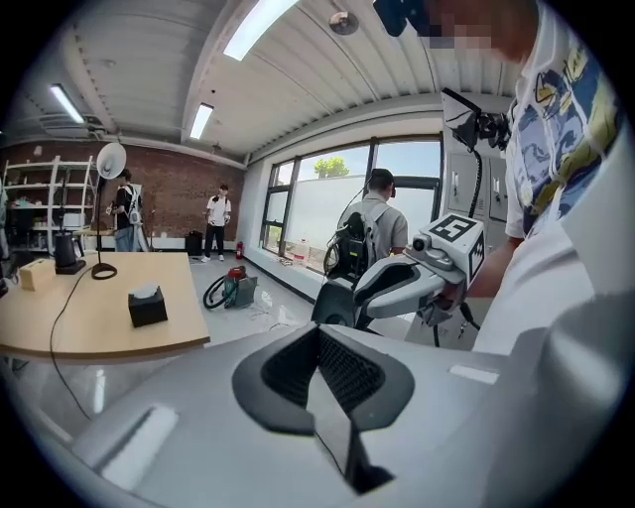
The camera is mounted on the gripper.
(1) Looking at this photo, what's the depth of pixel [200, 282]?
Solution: 202.9cm
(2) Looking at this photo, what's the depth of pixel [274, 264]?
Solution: 283.5cm
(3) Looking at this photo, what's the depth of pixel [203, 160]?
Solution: 298.4cm
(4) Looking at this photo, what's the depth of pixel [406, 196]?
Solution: 165.4cm
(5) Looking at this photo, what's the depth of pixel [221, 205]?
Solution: 286.6cm
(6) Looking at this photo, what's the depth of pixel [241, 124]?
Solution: 217.1cm
